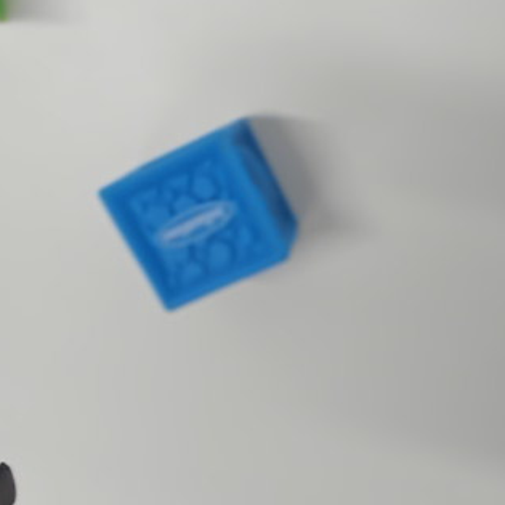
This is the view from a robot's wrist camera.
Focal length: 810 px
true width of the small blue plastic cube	63mm
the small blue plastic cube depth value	305mm
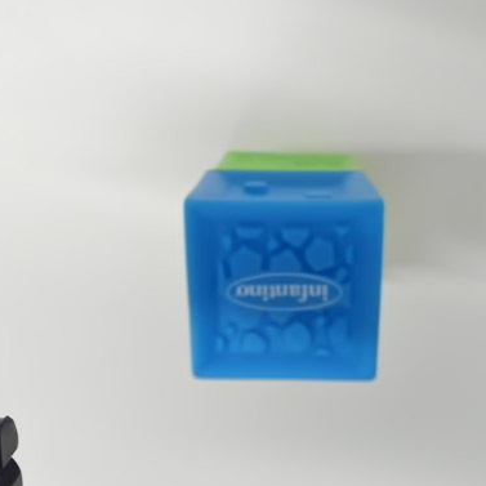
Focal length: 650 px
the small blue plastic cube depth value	177mm
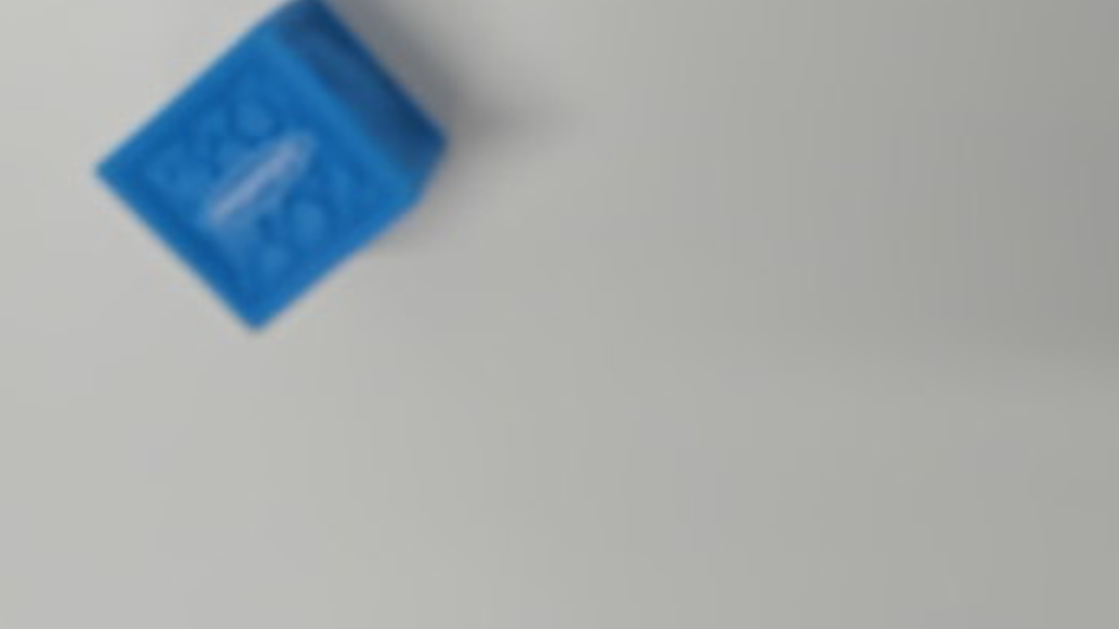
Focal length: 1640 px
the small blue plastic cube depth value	373mm
